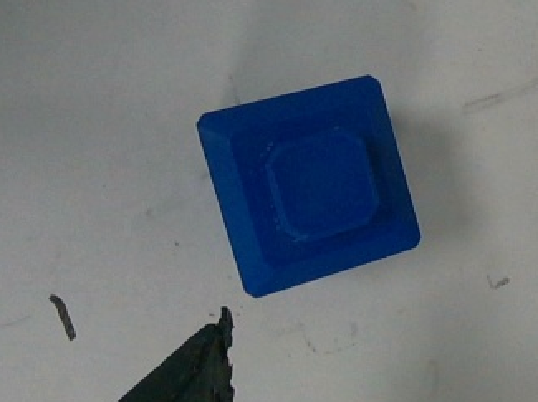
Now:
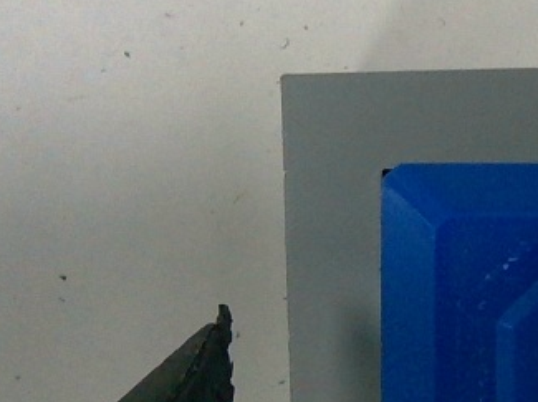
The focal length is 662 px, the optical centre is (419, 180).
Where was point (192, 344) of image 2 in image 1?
on the gripper
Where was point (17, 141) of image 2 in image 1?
out of view
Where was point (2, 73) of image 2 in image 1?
out of view
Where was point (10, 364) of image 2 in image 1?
out of view
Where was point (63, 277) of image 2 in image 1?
out of view
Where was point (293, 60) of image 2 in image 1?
out of view
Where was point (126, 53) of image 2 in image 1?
out of view
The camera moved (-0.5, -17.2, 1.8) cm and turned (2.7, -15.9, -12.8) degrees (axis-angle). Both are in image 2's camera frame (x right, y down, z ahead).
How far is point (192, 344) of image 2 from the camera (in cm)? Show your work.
In image 1: it moves with the camera, so can't triangulate
Depth by eye ≈ 9.1 cm
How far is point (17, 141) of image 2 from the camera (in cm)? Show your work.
In image 1: out of view, so can't triangulate
Depth by eye ≈ 20.7 cm
